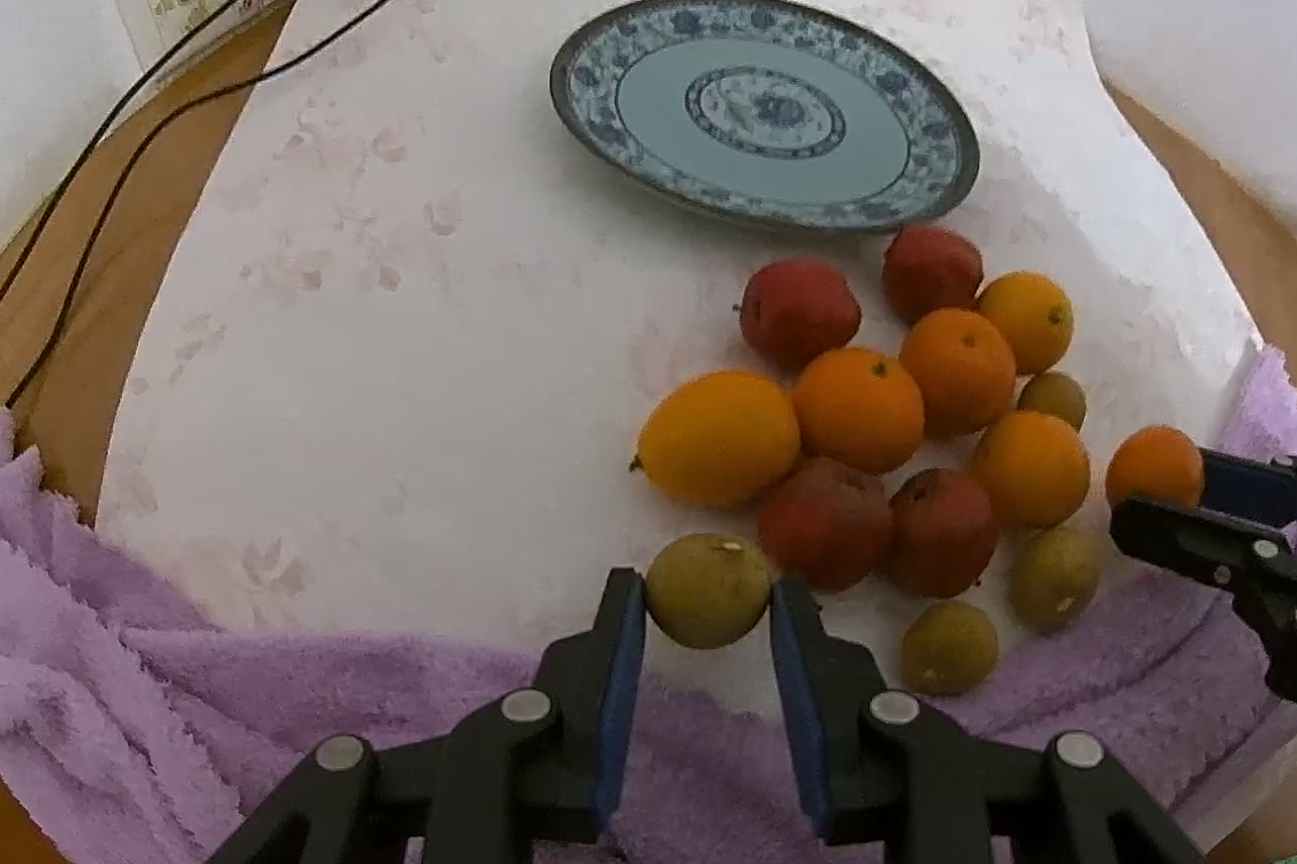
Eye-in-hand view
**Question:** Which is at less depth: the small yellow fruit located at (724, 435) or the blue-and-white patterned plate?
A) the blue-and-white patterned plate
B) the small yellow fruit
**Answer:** B

